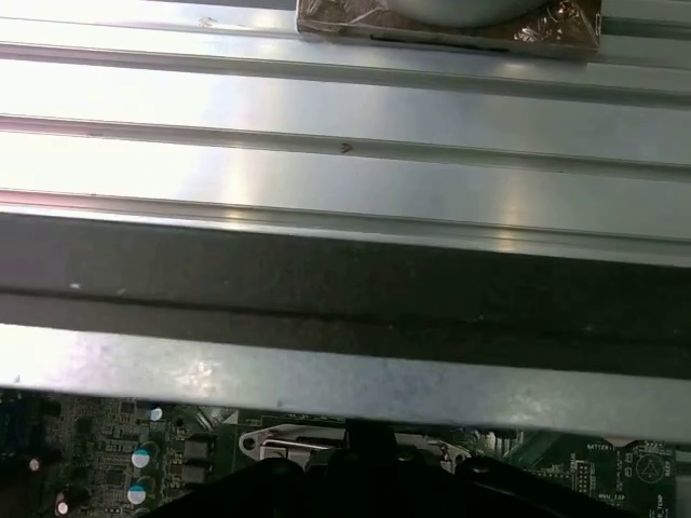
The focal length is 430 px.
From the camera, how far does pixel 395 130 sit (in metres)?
0.22

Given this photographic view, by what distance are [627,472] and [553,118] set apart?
0.570 feet

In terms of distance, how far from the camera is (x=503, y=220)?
21.9cm

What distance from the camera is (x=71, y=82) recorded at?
8.83 inches

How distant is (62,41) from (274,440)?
23.3 cm

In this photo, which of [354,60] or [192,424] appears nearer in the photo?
[192,424]

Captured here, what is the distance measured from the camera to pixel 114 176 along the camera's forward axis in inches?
8.69

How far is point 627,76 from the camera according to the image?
8.90 inches

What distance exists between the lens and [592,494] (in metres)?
0.19

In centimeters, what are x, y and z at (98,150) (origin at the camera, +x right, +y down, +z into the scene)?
(-12.8, -5.9, 22.2)

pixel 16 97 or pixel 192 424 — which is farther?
pixel 16 97

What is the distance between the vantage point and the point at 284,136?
0.735 feet

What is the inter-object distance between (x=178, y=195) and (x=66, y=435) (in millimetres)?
122

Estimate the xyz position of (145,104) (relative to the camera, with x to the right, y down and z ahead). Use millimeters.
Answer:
(-104, -84, 224)

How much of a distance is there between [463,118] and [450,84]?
0.02 m

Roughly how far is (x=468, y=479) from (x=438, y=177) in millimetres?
155

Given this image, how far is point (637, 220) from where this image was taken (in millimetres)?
218

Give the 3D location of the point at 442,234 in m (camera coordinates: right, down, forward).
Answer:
(0.051, -0.015, 0.220)

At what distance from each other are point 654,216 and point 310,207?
177 mm

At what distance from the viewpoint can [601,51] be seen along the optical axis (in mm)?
227
